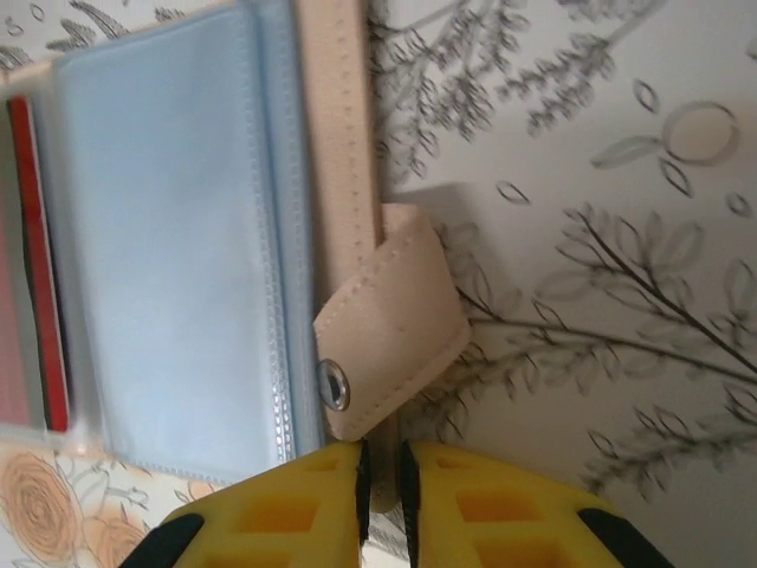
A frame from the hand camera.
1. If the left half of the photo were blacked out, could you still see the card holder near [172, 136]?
No
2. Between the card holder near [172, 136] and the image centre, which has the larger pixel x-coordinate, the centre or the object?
The centre
